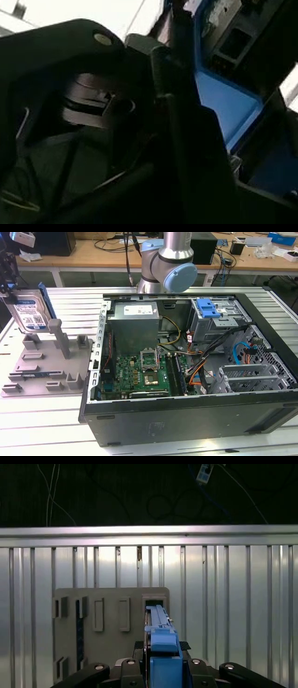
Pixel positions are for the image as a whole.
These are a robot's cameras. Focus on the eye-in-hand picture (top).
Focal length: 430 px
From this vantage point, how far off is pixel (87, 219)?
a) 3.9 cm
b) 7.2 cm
b
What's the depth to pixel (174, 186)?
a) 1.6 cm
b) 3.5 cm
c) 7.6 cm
c
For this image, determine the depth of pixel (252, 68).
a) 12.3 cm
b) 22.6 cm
a
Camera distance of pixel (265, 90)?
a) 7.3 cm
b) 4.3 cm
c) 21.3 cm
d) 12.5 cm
d
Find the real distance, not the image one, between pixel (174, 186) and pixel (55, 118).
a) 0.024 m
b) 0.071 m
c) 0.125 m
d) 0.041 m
d
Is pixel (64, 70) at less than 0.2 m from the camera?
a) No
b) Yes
b
